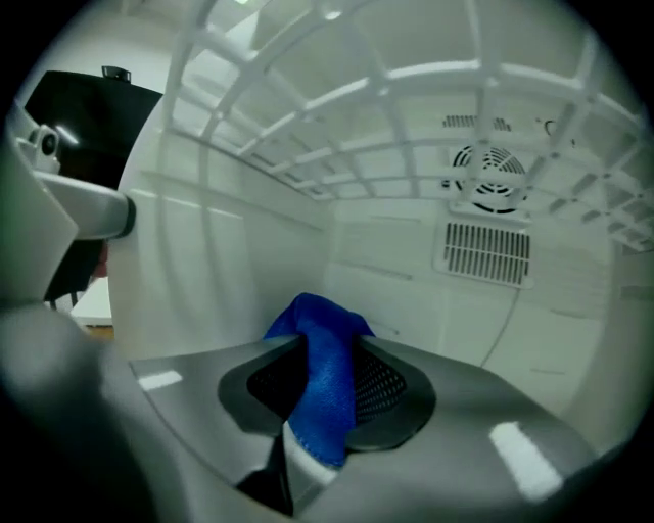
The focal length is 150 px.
Is the spot at [448, 338] nearer to the point the photo was taken from than the spot at [218, 285]?
Answer:
No.
Give the pixel coordinates of a blue cloth. Don't guess: give "n/a" if it isn't shown.
Answer:
[324, 353]
Range to the spot at [304, 283]?
Answer:
6.9 in.
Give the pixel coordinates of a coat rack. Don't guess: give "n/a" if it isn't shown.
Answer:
n/a
